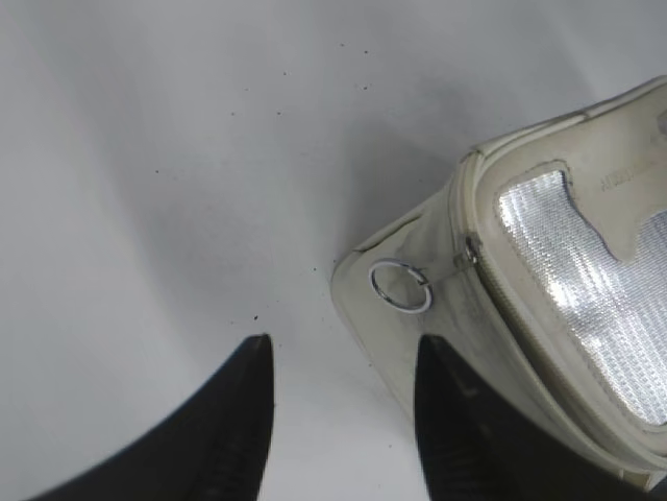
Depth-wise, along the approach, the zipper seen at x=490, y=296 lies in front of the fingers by 66 millimetres.
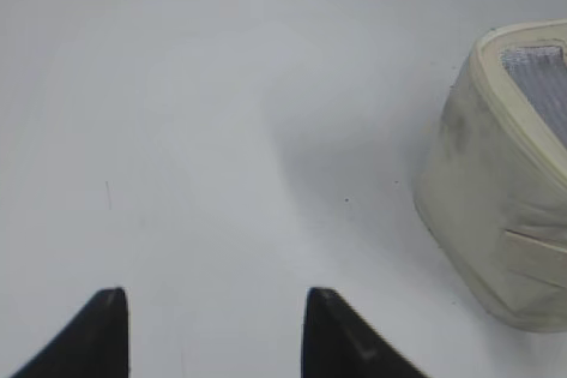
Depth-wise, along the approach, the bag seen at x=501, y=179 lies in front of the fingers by 226 millimetres.
